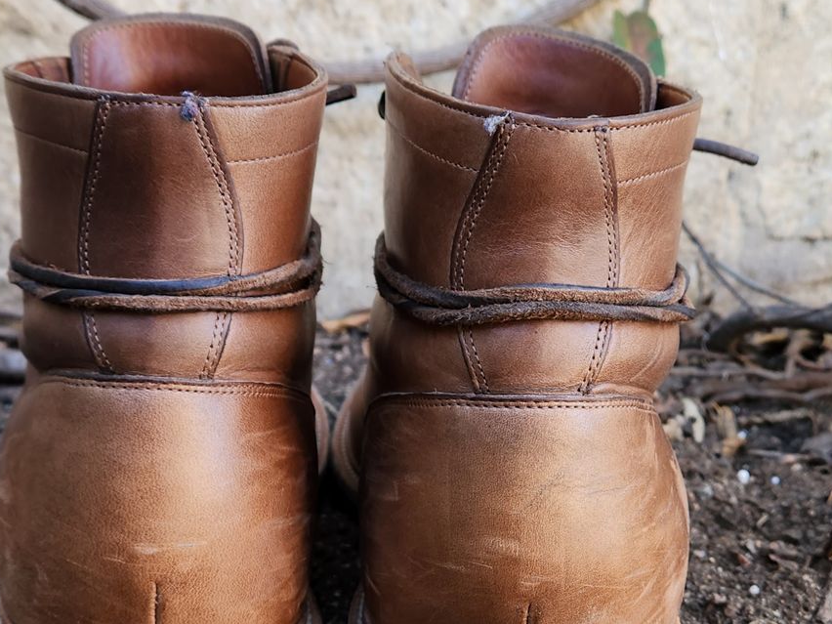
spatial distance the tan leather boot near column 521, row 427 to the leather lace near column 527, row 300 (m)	0.029
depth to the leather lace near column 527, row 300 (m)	0.394
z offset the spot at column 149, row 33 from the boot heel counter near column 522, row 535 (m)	0.063
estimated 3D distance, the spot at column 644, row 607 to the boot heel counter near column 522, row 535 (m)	0.039
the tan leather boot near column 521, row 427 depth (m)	0.393
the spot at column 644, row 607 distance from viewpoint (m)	0.407
